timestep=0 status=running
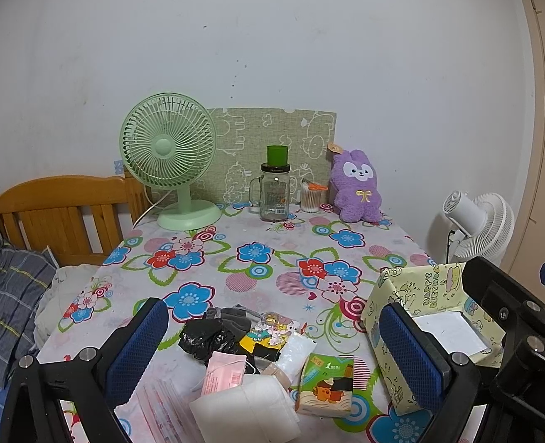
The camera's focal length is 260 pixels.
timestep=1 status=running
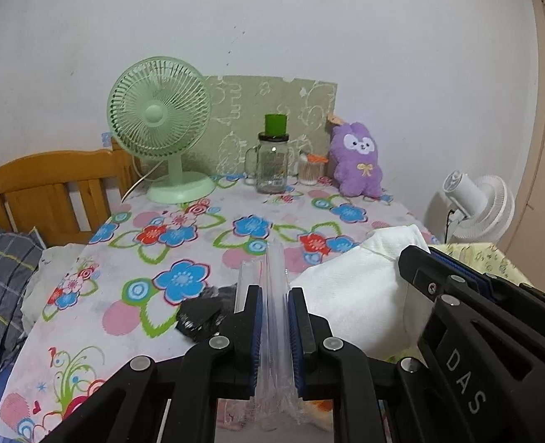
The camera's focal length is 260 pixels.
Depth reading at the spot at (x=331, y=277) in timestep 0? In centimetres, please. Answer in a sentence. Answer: Along the camera's viewing axis, the spot at (x=331, y=277) in timestep 0 is 43.4 centimeters out.
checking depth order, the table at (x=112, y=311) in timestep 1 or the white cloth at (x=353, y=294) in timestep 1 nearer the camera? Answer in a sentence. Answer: Checking the table at (x=112, y=311) in timestep 1 against the white cloth at (x=353, y=294) in timestep 1, the one with less depth is the white cloth.
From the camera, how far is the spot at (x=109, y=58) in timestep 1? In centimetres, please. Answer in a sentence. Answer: Along the camera's viewing axis, the spot at (x=109, y=58) in timestep 1 is 49.7 centimeters out.
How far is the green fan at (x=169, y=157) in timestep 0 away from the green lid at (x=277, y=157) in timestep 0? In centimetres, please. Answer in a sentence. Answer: distance from the green fan at (x=169, y=157) in timestep 0 to the green lid at (x=277, y=157) in timestep 0 is roughly 25.0 centimeters
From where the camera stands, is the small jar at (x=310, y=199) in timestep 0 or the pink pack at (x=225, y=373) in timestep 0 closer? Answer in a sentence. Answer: The small jar at (x=310, y=199) in timestep 0 and the pink pack at (x=225, y=373) in timestep 0 differ in depth, and the closer of them is the pink pack.
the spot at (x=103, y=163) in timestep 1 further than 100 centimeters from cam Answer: no
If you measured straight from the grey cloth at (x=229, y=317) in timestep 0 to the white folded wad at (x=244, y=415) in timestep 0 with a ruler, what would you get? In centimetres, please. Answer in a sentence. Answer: A string stretched from the grey cloth at (x=229, y=317) in timestep 0 to the white folded wad at (x=244, y=415) in timestep 0 would measure 13.7 centimeters.
